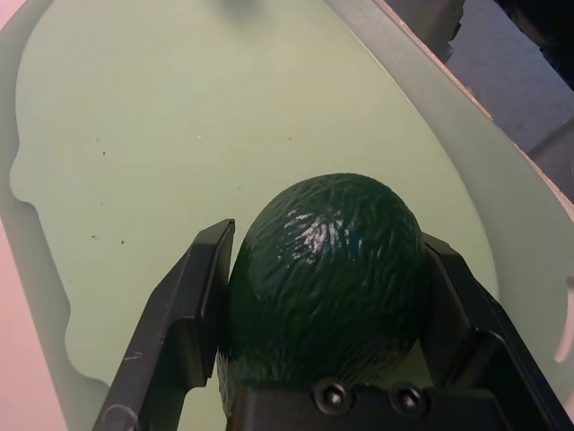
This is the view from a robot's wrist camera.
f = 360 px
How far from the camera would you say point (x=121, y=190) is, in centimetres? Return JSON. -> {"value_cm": 17.3}
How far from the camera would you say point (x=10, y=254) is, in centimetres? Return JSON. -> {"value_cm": 18.4}
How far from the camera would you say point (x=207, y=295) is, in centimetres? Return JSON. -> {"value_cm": 8.6}
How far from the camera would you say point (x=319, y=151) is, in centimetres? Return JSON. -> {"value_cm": 15.0}
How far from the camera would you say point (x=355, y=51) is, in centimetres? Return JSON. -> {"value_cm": 15.8}
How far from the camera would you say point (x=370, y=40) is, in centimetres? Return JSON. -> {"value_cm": 15.7}
